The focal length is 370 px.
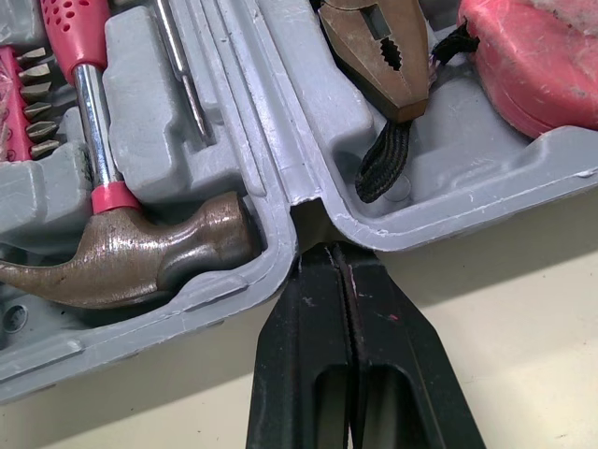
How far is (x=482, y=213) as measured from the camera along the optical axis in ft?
0.273

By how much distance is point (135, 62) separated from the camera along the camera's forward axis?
116 millimetres

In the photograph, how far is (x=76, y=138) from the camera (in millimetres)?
118

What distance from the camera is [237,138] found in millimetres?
98

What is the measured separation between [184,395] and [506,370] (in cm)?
8.4

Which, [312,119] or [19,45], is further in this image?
[19,45]

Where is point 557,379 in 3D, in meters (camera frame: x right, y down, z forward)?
(0.062, 0.037, 0.087)

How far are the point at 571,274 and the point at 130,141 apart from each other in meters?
0.126

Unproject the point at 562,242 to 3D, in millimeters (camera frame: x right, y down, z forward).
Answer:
(66, 5, 92)

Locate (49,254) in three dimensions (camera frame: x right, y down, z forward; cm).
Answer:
(-7.6, 0.9, 11.1)

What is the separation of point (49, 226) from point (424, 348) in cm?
10.7

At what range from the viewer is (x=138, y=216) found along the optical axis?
10.2cm

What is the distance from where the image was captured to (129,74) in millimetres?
116

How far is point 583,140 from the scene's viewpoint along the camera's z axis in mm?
80

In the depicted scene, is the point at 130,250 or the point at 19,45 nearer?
the point at 130,250

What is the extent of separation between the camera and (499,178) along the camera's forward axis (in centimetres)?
8.5

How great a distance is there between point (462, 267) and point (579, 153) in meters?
0.036

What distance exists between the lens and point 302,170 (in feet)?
0.310

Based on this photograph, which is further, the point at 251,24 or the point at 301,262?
the point at 251,24

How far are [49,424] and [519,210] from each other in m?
0.138
